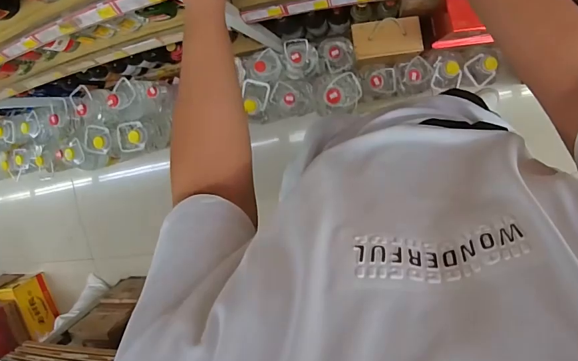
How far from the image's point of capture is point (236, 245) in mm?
335

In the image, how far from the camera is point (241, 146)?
1.529 ft

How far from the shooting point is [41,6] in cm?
56.7

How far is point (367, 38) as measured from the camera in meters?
1.06

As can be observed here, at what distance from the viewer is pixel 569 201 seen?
8.82 inches

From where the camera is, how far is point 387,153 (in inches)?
14.62

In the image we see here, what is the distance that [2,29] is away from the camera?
0.58 meters

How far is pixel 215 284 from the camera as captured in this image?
0.28 meters

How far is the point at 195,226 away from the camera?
0.35m

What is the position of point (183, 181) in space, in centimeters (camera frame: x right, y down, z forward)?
(-11.4, 0.3, 43.5)
